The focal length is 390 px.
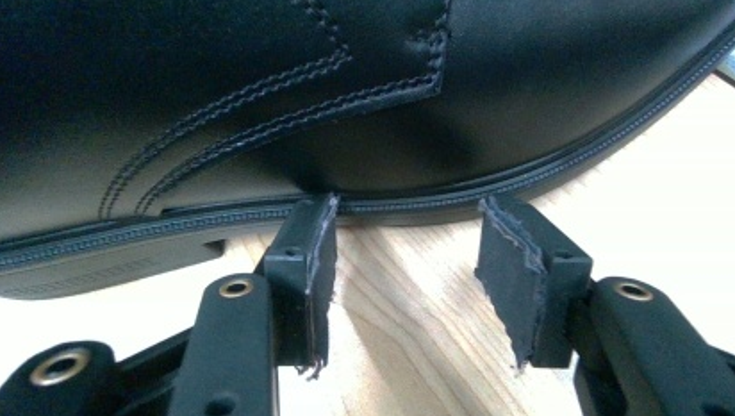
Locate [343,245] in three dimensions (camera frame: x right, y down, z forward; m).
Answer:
(-0.008, 0.012, 0.123)

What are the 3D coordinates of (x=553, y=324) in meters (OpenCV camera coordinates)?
(0.033, 0.021, 0.069)

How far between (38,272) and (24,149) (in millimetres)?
47

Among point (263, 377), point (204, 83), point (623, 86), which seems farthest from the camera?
point (623, 86)

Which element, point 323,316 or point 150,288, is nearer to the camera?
point 323,316

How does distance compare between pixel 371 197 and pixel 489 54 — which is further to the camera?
pixel 371 197

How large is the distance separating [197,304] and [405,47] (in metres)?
0.096

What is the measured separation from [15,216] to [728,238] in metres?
0.189

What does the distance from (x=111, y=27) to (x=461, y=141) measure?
0.241 feet

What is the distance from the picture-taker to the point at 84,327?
12.0 centimetres

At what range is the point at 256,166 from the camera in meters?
0.091

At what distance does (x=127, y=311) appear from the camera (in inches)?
4.77

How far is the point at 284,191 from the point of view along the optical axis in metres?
0.088

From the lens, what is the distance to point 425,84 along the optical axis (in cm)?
8.1

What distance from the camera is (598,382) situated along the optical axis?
6.2cm

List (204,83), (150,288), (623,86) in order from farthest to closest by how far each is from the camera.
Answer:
1. (150,288)
2. (623,86)
3. (204,83)

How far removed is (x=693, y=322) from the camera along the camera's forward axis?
0.105 meters

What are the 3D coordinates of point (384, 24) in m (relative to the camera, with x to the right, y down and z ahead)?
(0.003, -0.033, 0.070)

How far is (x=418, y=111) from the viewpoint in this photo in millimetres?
86

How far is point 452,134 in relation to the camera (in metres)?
0.093

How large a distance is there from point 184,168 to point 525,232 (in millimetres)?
74

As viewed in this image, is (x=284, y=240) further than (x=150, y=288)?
No

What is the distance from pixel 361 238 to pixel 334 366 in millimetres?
38
